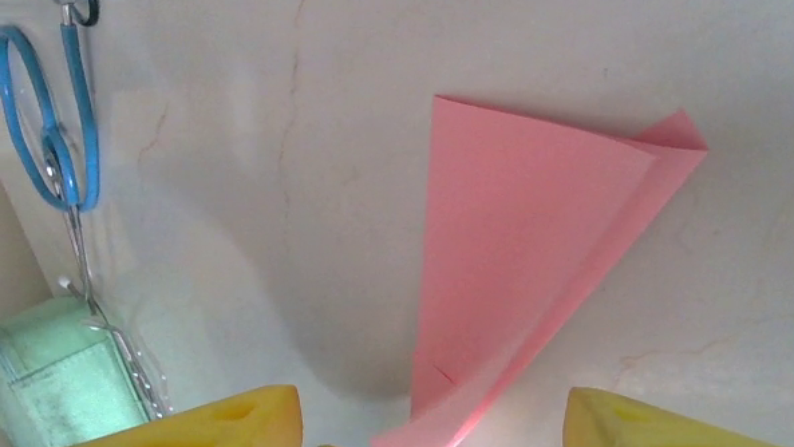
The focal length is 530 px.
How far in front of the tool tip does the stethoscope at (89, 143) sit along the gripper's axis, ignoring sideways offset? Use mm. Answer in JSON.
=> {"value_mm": 289}
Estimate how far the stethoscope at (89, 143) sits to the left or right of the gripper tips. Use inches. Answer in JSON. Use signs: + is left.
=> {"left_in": 9.7}
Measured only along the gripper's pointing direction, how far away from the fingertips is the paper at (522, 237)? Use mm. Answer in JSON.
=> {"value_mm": 81}
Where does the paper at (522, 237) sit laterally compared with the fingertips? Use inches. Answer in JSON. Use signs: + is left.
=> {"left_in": -1.1}
